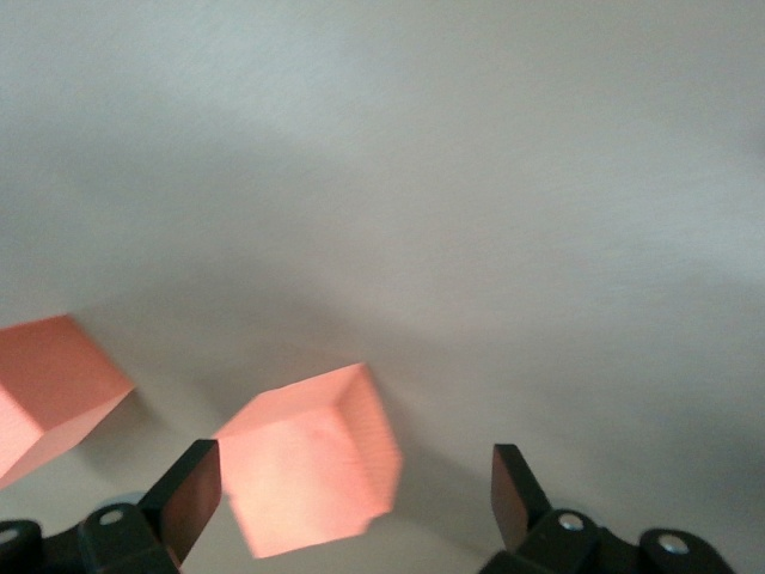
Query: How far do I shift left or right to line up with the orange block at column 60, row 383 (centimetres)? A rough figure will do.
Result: Left by 16 centimetres
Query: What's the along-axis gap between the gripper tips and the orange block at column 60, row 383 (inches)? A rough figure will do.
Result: Approximately 3 inches
